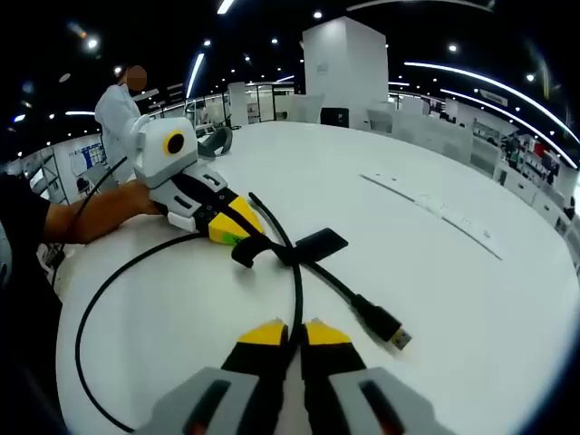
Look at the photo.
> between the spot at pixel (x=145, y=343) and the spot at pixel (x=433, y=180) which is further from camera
The farther one is the spot at pixel (x=433, y=180).
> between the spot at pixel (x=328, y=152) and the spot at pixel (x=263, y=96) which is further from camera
The farther one is the spot at pixel (x=263, y=96).
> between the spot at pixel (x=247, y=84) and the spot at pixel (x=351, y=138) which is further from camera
The farther one is the spot at pixel (x=247, y=84).
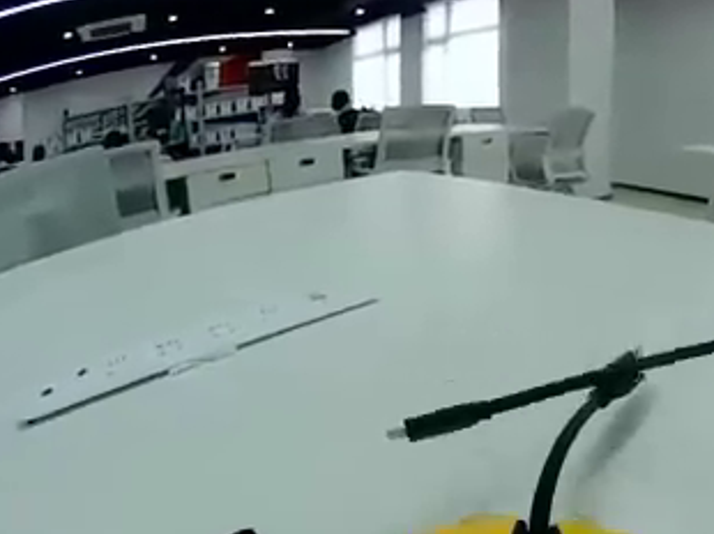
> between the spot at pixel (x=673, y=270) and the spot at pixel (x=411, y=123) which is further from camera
The farther one is the spot at pixel (x=411, y=123).
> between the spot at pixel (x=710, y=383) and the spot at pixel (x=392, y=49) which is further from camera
The farther one is the spot at pixel (x=392, y=49).
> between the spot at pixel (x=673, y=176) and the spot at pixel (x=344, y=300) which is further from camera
The farther one is the spot at pixel (x=673, y=176).
